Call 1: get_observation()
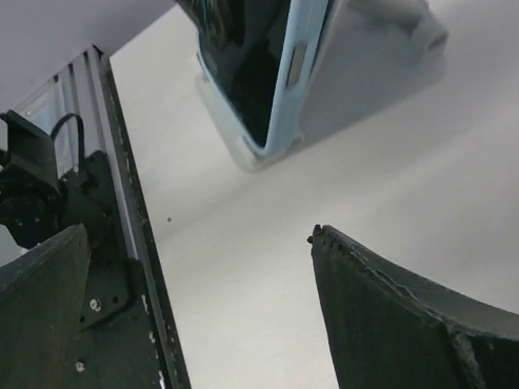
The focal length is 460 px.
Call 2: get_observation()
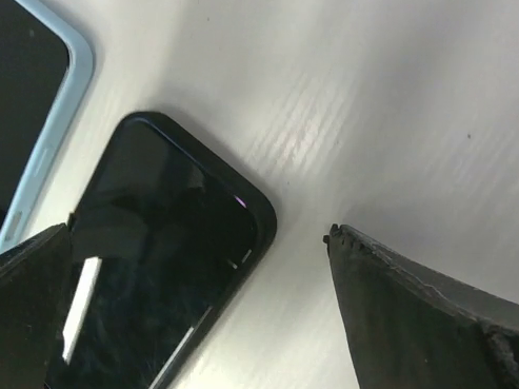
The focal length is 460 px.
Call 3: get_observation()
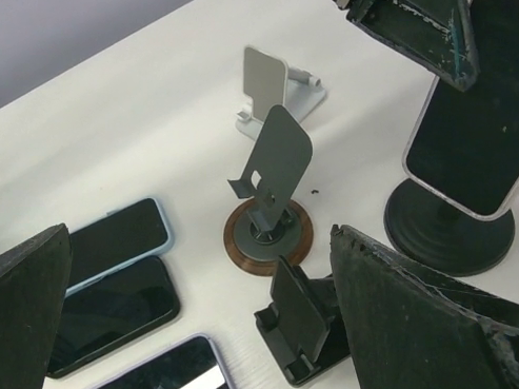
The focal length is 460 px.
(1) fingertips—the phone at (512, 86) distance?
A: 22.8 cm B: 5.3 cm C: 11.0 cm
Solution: A
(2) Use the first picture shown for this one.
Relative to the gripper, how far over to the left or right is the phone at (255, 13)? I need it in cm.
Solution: 1.9 cm to the right
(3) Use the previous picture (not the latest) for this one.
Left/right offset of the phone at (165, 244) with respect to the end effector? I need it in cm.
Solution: 1.3 cm to the left
